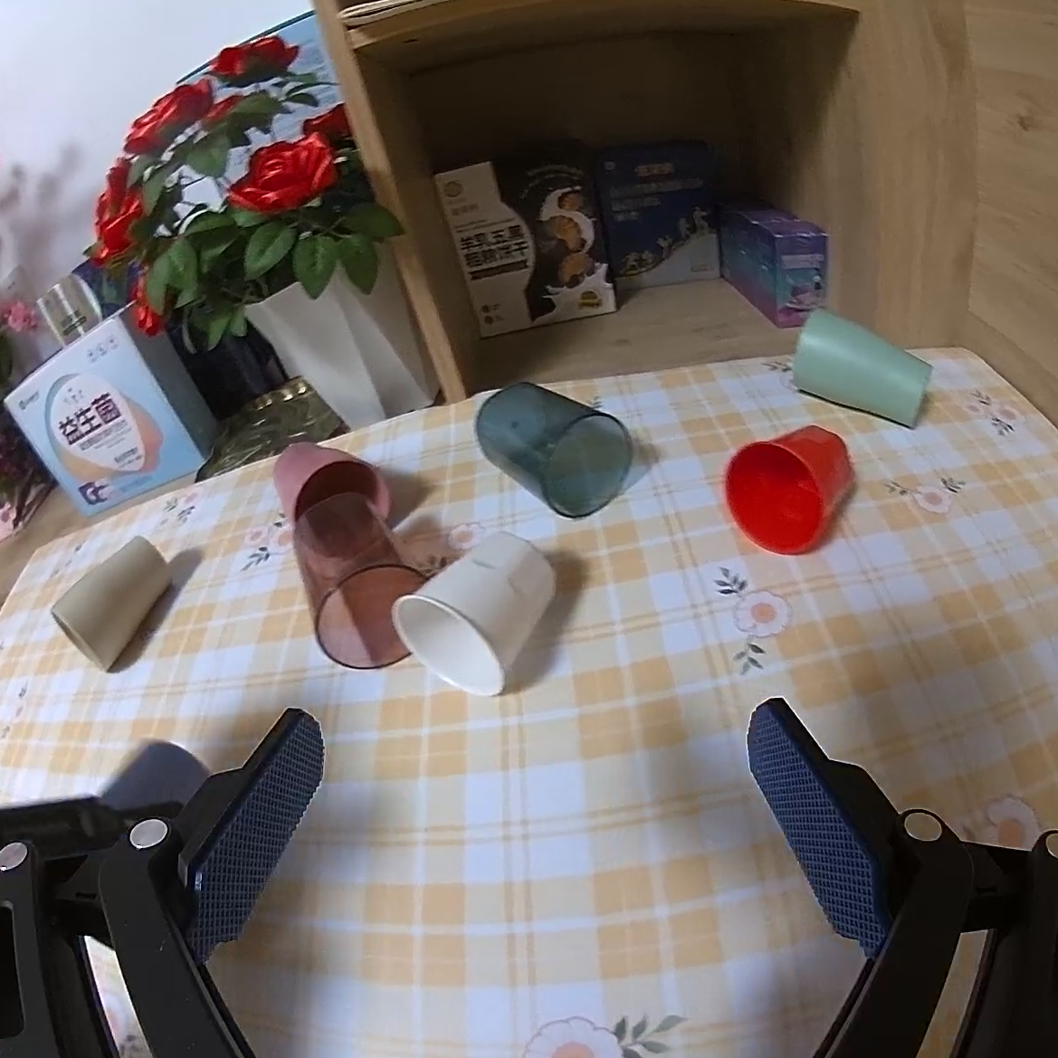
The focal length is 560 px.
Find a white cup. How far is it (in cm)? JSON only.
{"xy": [476, 614], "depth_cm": 24.9}
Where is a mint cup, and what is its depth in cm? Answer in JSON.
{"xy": [843, 362], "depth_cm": 35.2}
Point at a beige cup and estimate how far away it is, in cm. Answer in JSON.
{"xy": [109, 603], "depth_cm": 33.6}
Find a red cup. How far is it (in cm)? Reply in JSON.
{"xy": [788, 489], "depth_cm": 30.8}
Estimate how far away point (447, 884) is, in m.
0.217
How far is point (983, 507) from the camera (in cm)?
28.6
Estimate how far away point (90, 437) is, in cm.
55.8
